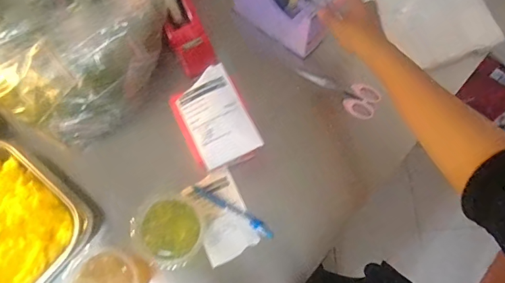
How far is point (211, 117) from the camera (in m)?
0.505
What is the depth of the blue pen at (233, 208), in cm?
58.7
